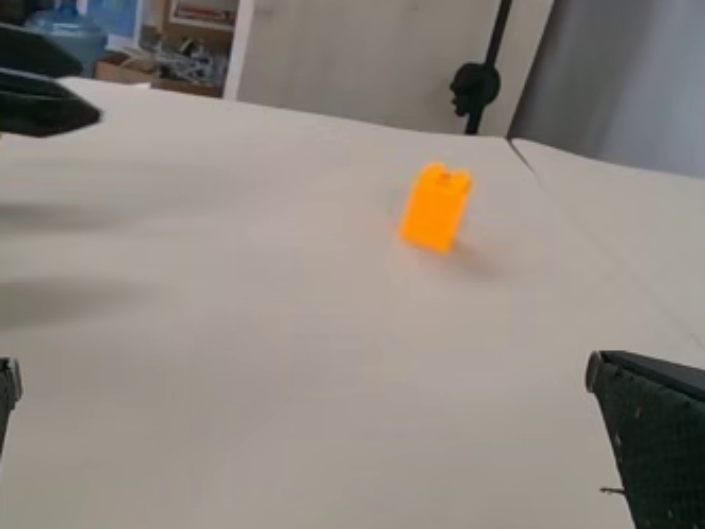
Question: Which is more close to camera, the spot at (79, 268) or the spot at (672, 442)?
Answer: spot at (672, 442)

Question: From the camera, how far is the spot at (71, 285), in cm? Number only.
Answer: 36.1

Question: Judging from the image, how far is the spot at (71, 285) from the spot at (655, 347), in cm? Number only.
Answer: 29.9

